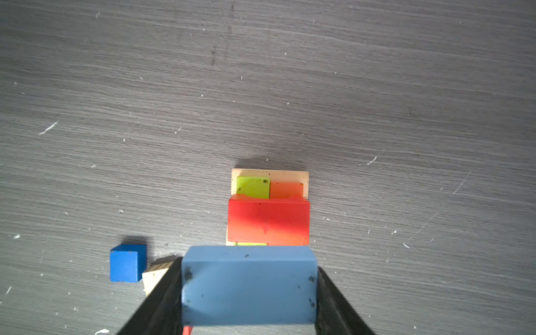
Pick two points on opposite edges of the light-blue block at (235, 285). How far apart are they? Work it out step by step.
Actual size: about 5.4 cm
Opposite edges: (182, 286), (316, 285)
Apparent size = sqrt((316 - 182)^2 + (286 - 285)^2) = 134 px
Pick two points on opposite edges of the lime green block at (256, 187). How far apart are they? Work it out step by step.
Actual size: about 2.9 cm
Opposite edges: (236, 186), (269, 188)
Apparent size = sqrt((269 - 236)^2 + (188 - 186)^2) = 33 px
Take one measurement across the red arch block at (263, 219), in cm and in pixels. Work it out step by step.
Actual size: about 5.9 cm
Opposite edges: (227, 218), (309, 222)
Apparent size = sqrt((309 - 227)^2 + (222 - 218)^2) = 82 px
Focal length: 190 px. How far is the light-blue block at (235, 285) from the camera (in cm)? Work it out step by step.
Distance from the camera = focal length * actual size / apparent size = 190 * 5.4 / 134 = 7.7 cm
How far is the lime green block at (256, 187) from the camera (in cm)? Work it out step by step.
Distance from the camera = focal length * actual size / apparent size = 190 * 2.9 / 33 = 16.7 cm
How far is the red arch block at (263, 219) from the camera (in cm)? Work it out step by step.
Distance from the camera = focal length * actual size / apparent size = 190 * 5.9 / 82 = 13.7 cm
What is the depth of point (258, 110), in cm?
19.2
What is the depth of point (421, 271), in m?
0.191
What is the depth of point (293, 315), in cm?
7.7
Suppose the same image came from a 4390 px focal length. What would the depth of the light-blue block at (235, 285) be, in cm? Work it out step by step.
Distance from the camera = focal length * actual size / apparent size = 4390 * 5.4 / 134 = 176.9 cm
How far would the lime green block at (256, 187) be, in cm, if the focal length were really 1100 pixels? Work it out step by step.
Distance from the camera = focal length * actual size / apparent size = 1100 * 2.9 / 33 = 96.7 cm
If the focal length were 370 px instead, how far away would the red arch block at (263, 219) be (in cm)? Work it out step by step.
Distance from the camera = focal length * actual size / apparent size = 370 * 5.9 / 82 = 26.6 cm
